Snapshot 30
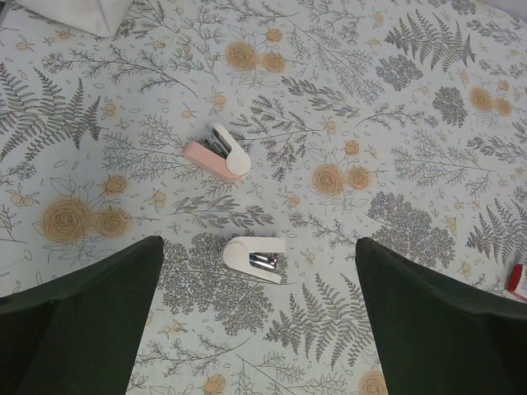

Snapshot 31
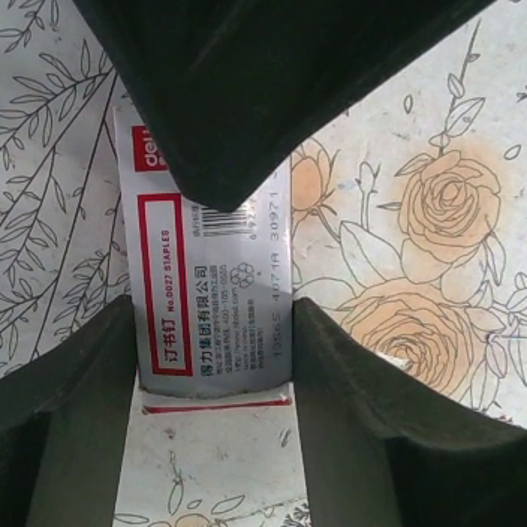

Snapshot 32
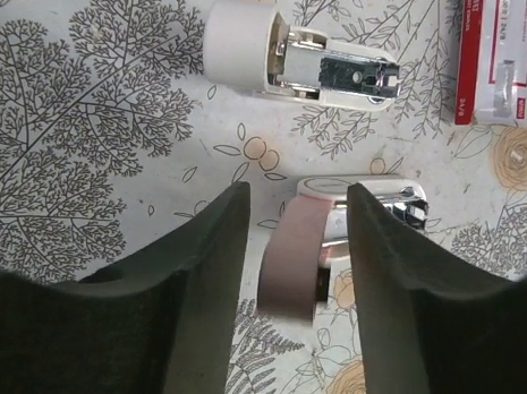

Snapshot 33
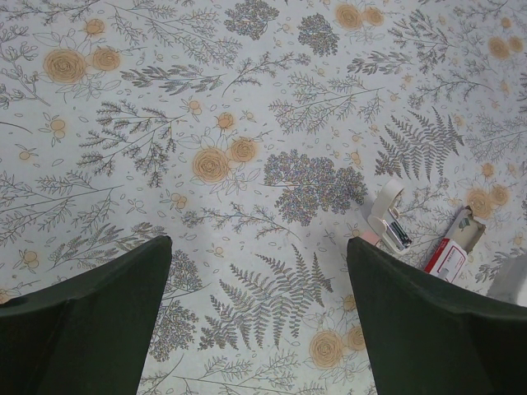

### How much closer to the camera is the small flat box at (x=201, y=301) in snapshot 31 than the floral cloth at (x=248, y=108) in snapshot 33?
242 mm.

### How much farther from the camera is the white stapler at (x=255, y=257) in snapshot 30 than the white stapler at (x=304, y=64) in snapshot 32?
157 mm.

